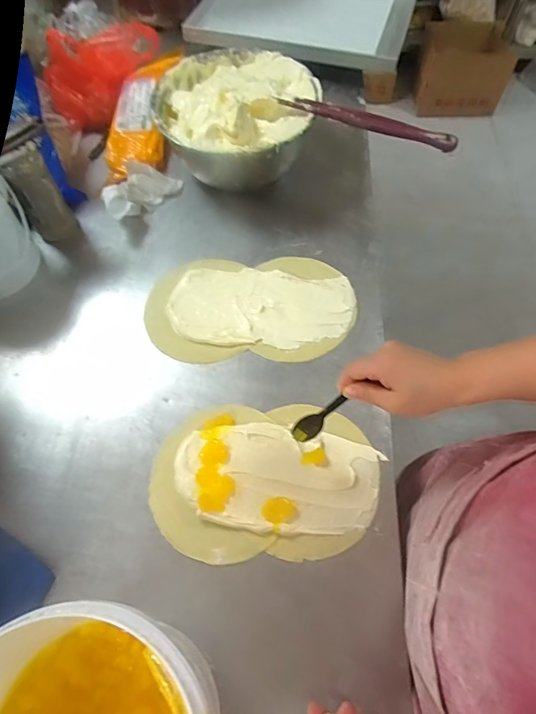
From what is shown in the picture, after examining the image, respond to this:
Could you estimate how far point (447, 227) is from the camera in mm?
1633

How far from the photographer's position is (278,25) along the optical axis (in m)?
0.927

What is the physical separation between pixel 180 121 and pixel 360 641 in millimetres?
719

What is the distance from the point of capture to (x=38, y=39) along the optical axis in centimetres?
77.4

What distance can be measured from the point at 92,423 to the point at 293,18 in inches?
36.53

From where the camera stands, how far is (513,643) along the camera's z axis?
0.867 feet

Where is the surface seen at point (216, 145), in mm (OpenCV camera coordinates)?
(-73, -299, 614)

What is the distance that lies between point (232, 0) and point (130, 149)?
1.496 ft

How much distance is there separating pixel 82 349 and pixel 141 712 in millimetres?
418

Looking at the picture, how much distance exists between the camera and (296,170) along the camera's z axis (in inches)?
28.53

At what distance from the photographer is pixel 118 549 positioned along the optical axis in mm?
481

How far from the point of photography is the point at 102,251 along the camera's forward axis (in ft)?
2.208

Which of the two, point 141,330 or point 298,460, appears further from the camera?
point 141,330

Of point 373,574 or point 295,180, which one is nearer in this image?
point 373,574

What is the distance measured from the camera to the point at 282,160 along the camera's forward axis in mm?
666

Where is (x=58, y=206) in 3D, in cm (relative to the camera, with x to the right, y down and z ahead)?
(-31.2, -22.4, 64.5)

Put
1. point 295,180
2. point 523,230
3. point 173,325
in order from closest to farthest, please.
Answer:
point 173,325, point 295,180, point 523,230

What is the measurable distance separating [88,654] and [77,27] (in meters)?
0.952

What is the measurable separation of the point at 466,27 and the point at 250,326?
1.787 m

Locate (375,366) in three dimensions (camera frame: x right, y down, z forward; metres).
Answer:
(0.103, 0.009, 0.419)

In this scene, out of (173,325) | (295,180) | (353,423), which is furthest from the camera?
(295,180)

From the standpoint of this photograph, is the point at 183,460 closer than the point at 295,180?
Yes

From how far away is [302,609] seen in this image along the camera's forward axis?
1.491ft
